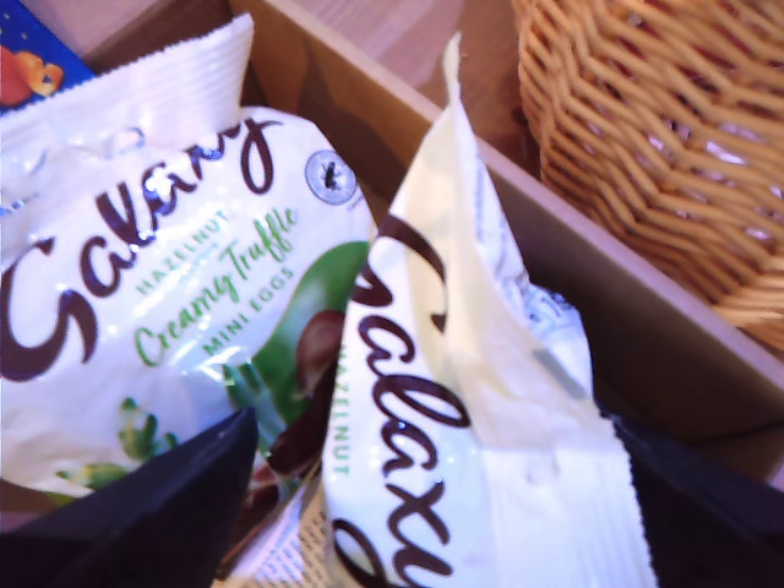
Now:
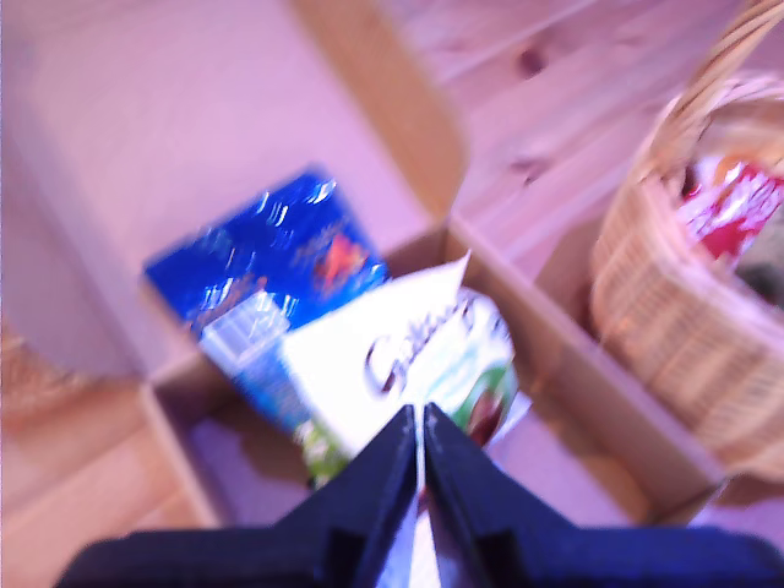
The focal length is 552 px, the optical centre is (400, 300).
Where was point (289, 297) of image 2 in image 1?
out of view
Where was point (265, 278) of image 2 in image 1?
out of view
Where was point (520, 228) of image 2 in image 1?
[400, 4]
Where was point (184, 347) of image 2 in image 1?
out of view
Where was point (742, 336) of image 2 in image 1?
out of view
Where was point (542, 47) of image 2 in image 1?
out of view
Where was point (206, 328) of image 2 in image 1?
out of view
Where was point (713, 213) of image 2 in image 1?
out of view
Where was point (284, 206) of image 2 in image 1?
out of view
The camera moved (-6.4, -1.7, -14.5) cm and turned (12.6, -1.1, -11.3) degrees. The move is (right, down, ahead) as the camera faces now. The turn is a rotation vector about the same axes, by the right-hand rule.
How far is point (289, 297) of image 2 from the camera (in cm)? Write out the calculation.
Match in image 1: out of view, so can't triangulate
Estimated depth ≈ 29.0 cm
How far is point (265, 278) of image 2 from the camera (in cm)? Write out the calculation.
Match in image 1: out of view, so can't triangulate
Estimated depth ≈ 28.8 cm
